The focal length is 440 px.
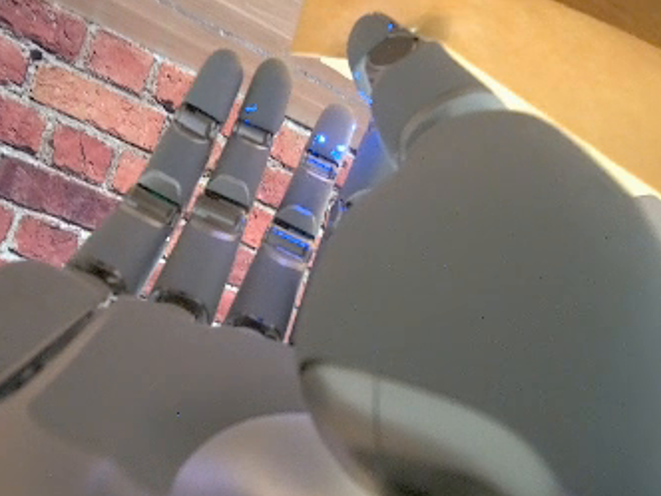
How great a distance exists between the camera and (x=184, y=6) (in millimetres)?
392

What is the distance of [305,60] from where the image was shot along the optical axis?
0.407 metres

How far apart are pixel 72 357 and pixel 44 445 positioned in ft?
0.039

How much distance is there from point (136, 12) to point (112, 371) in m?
0.526

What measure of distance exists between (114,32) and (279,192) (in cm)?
33.5

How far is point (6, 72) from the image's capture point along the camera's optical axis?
1.874 ft

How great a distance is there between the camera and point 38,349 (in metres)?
0.059

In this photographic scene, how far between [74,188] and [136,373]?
2.244 ft

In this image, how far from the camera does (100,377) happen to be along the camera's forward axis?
0.059 meters

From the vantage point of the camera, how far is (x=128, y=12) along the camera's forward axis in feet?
1.599

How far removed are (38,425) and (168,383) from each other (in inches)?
0.64

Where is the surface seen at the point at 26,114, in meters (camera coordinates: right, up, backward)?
(-0.442, 0.179, -0.590)

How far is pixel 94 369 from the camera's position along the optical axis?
0.197ft

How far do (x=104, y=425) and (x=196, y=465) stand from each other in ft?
0.042

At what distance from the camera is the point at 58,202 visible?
0.628 meters

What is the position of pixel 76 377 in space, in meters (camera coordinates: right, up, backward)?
(-0.035, -0.016, -0.058)

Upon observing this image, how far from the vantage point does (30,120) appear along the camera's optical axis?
594 millimetres

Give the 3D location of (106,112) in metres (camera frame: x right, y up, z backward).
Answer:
(-0.340, 0.189, -0.625)
